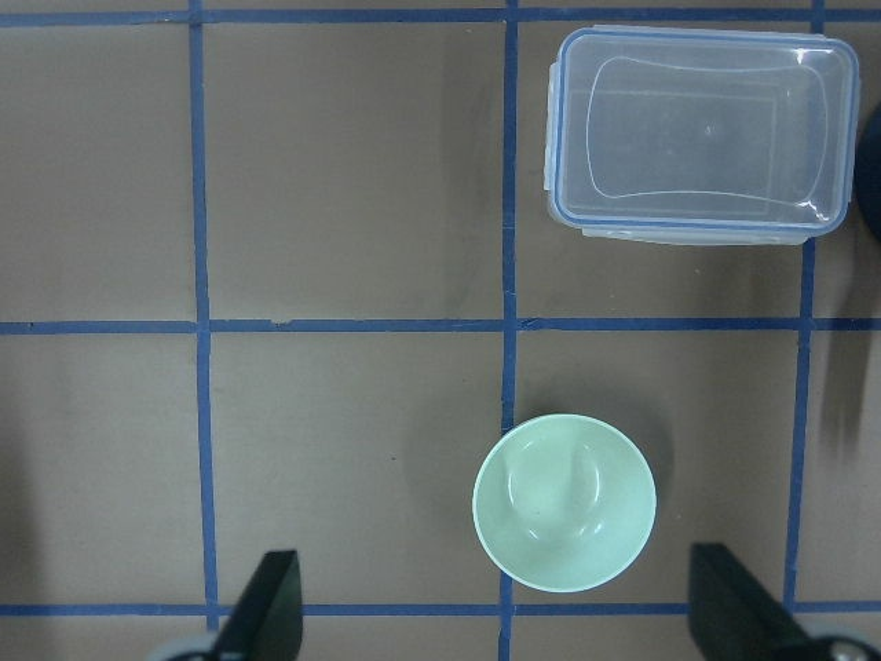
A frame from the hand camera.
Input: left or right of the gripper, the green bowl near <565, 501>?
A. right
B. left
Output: A. right
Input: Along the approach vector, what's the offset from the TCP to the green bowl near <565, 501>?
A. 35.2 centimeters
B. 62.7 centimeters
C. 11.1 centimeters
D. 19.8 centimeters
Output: A. 35.2 centimeters
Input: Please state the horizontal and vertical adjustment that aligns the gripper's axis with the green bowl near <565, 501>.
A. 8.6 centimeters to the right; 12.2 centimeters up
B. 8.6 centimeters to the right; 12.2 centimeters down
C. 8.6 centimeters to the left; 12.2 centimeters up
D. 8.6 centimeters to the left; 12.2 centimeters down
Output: B. 8.6 centimeters to the right; 12.2 centimeters down
